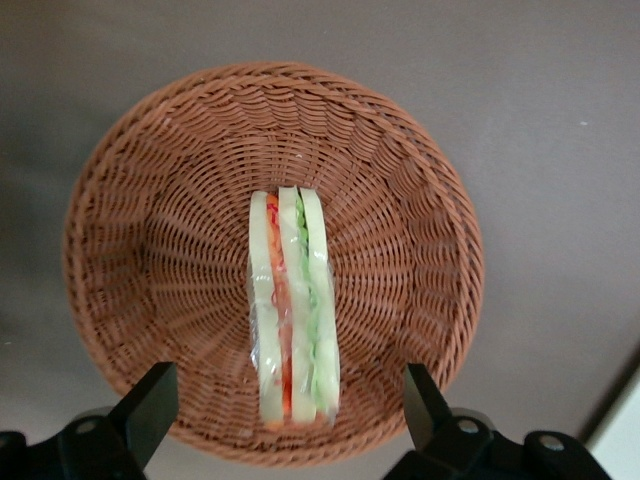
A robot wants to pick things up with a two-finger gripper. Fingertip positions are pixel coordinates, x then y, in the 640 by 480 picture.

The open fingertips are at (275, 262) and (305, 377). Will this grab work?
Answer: No

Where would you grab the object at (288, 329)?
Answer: [[230, 330], [353, 313]]

